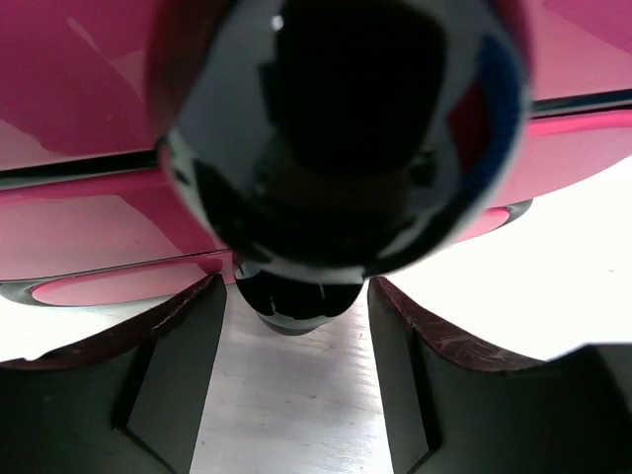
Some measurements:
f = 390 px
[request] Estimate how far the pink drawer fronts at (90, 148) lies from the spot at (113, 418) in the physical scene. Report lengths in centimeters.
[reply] 4.7 cm
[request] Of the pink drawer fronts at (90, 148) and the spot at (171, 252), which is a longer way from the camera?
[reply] the spot at (171, 252)
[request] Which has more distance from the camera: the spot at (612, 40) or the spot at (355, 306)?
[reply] the spot at (355, 306)
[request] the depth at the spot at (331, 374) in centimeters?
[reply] 17.1 cm
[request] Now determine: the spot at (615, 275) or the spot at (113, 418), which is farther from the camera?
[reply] the spot at (615, 275)
